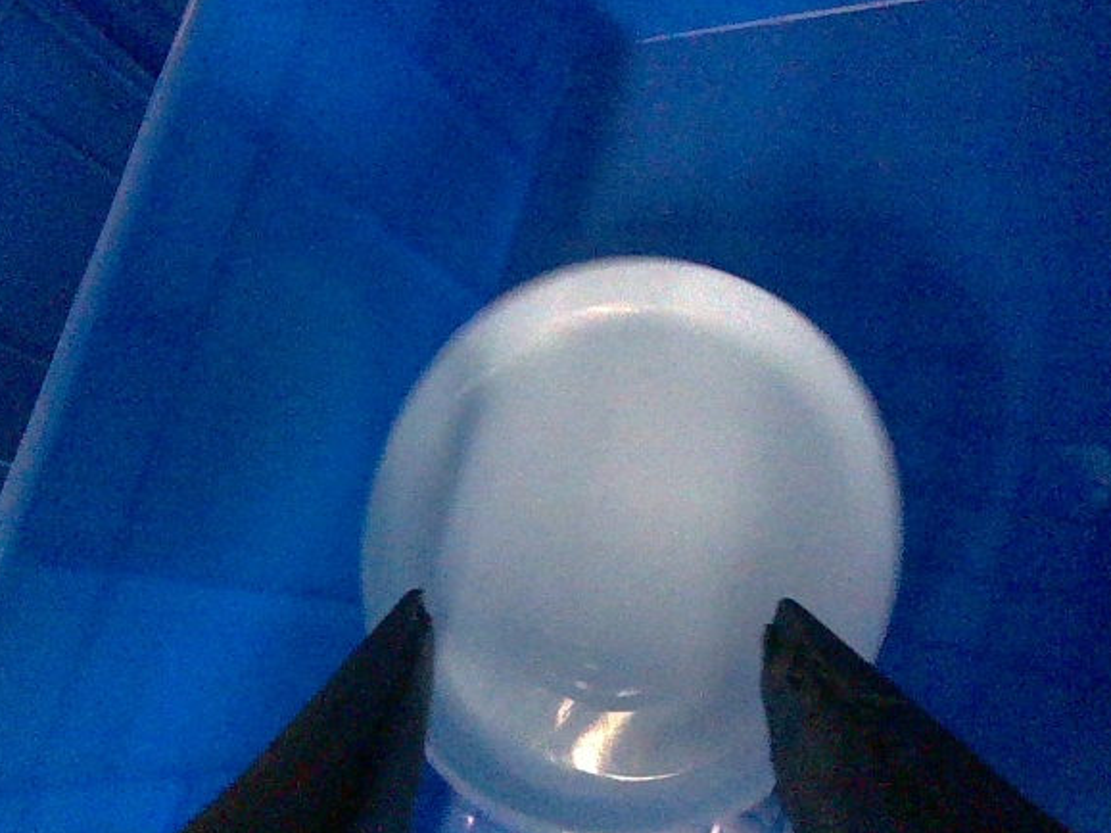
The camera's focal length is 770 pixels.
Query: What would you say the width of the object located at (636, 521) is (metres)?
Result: Maybe 0.185 metres.
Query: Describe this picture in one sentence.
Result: Two dark gripper fingers are positioned at a round, whitish, shiny dish-like object against blue, container-like surfaces.
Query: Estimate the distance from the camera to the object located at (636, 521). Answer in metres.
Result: The camera is 0.281 metres from the object located at (636, 521).
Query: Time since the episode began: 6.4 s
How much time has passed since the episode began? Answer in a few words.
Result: 6.4 seconds
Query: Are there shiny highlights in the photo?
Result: Yes, there are bright reflections in it.
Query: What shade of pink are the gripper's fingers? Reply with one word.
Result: Black
